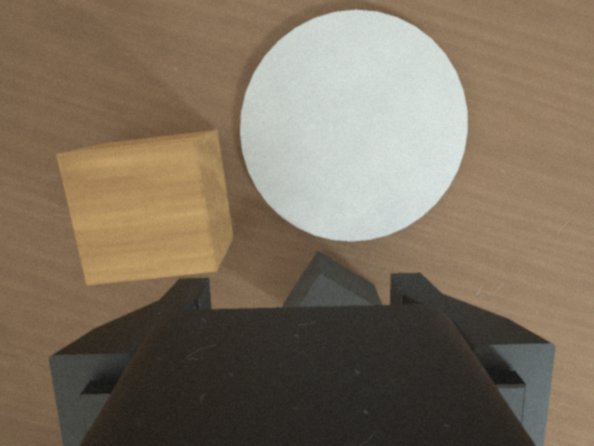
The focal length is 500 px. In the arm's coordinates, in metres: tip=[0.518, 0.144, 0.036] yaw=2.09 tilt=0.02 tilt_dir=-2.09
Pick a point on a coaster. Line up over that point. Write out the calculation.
Coaster: pixel (354, 125)
Spot straight below the gripper: (300, 231)
Gap right in the image ≈ 0.026 m
Gap up in the image ≈ 0.050 m
Image right, in the arm's axes = (cos(yaw), sin(yaw)) = (cos(2.09), sin(2.09)) = (-0.496, 0.868)
Image up, in the arm's axes = (-sin(yaw), cos(yaw)) = (-0.868, -0.496)
Move = gap right × image right + gap up × image up = 0.026 × (-0.496, 0.868) + 0.050 × (-0.868, -0.496) = (-0.056, -0.002) m
Target = tip + move = (0.518, 0.144) + (-0.056, -0.002) = (0.462, 0.142) m
Distance to move = √((-0.056)² + (-0.002)²) = 0.056 m
Lined up already (within 0.02 m)? 0.056 ≥ 0.02, so no
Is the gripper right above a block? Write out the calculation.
Block: pixel (148, 206)
Spot straight below the gripper: (300, 231)
Gap right in the image ≈ -0.056 m
Gap up in the image ≈ 0.025 m
Image right, in the arm's axes = (cos(yaw), sin(yaw)) = (cos(2.09), sin(2.09)) = (-0.496, 0.868)
Image up, in the arm's axes = (-sin(yaw), cos(yaw)) = (-0.868, -0.496)
Move = gap right × image right + gap up × image up = -0.056 × (-0.496, 0.868) + 0.025 × (-0.868, -0.496) = (0.006, -0.061) m
Target = tip + move = (0.518, 0.144) + (0.006, -0.061) = (0.524, 0.083) m
Distance to move = √(0.006² + (-0.061)²) = 0.061 m
Lined up (within 0.02 m)? 0.061 ≥ 0.02, so no
